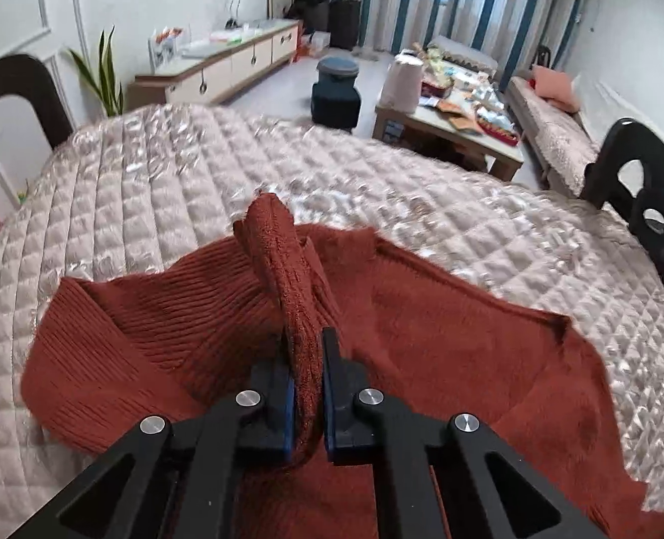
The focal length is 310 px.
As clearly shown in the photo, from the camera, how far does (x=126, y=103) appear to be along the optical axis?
1.181 metres

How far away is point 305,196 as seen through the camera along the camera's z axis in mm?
261

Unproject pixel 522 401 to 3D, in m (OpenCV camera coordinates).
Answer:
(0.132, 0.090, 0.168)

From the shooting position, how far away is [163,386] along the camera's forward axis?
5.52 inches

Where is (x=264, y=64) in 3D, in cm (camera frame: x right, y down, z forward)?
(-47.5, -154.2, 190.6)

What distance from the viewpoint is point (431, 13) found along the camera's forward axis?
252.4 cm

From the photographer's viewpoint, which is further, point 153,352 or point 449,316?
point 449,316

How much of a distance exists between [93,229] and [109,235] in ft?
0.081

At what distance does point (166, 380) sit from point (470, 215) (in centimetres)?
28.1

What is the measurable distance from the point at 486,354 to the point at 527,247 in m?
0.139

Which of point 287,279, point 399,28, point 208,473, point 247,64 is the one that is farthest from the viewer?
point 399,28

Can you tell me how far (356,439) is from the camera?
69 mm

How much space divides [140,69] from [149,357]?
1.776 metres

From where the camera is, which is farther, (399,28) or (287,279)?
(399,28)

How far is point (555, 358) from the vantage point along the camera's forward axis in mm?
187

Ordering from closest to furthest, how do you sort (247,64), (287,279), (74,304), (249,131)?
(287,279), (74,304), (249,131), (247,64)

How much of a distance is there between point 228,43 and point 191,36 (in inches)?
10.96

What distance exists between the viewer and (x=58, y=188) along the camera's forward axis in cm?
22.9

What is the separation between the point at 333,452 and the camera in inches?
2.65

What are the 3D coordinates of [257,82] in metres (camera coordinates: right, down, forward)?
(-0.552, -1.447, 2.017)

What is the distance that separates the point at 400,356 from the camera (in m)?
0.180

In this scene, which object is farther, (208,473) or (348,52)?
(348,52)

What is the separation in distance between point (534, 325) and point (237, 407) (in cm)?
23.0
